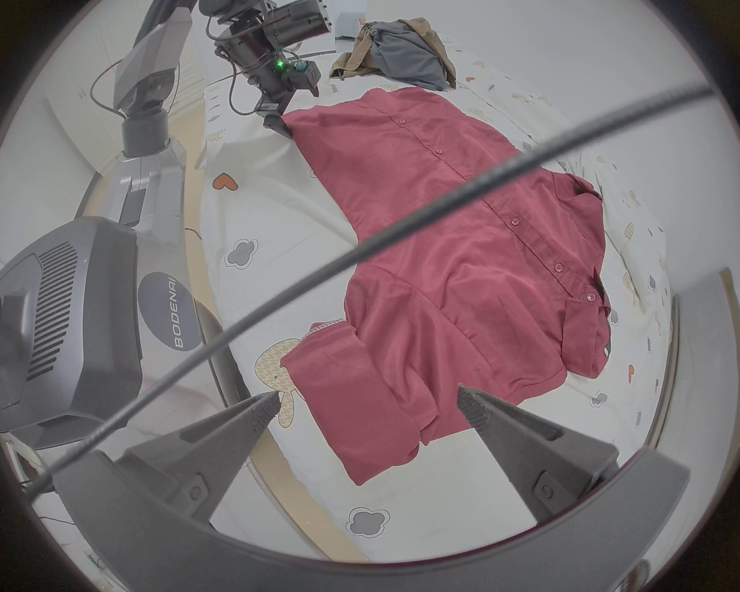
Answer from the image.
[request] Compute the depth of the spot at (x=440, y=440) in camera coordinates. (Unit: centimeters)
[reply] 16.5
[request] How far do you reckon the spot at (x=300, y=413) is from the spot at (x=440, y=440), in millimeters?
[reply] 142
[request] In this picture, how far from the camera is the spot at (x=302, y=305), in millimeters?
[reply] 203
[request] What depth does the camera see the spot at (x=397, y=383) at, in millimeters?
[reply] 163
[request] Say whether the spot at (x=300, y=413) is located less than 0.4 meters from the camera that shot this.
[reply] yep
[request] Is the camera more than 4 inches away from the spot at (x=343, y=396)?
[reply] yep
